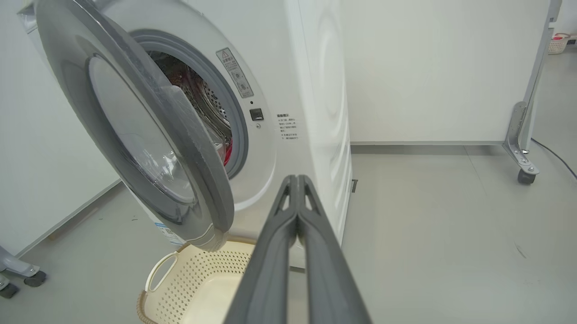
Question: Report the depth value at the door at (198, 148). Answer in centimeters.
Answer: Somewhere near 24.5 centimeters.

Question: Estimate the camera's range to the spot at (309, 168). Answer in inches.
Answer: Somewhere near 15.4 inches.

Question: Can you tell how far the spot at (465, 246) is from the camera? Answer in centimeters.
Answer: 54.9 centimeters or so.

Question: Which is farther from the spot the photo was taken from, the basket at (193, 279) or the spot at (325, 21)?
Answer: The basket at (193, 279) lies farther out.

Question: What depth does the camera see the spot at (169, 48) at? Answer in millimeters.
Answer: The depth is 367 millimeters.

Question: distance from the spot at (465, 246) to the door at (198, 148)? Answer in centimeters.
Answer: I get 66.4 centimeters.

